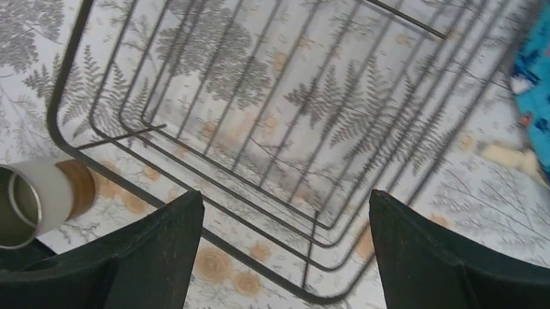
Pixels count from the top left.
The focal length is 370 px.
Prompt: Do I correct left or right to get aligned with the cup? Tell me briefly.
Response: Confirmed: left.

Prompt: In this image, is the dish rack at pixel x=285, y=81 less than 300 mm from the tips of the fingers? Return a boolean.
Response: True

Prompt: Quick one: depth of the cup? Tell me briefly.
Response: 313 mm from the camera.

